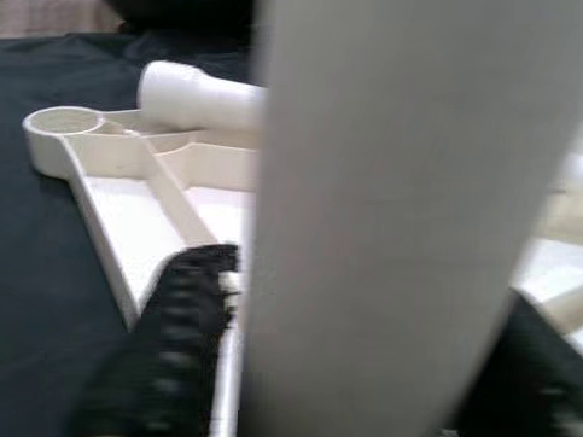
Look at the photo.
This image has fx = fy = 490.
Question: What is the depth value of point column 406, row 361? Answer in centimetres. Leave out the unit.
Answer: 5.8

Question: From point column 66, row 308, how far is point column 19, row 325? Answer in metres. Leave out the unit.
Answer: 0.021

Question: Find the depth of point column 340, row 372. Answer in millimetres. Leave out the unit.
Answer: 59

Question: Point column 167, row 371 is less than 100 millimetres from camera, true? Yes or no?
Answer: Yes

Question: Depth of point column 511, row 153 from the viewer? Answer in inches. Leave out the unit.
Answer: 2.1

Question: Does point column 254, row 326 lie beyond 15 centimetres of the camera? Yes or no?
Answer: No

